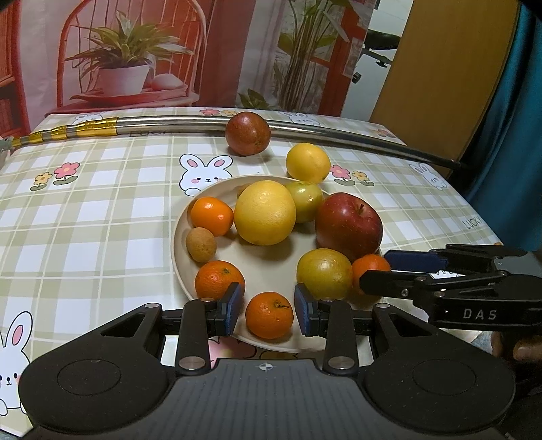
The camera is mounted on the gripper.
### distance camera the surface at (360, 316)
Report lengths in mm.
96 mm

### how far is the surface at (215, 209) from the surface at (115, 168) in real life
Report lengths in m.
0.18 m

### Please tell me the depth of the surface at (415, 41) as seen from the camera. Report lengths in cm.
46 cm

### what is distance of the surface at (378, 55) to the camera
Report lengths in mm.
792 mm

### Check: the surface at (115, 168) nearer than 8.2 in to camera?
no

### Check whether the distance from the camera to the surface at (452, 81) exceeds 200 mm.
yes

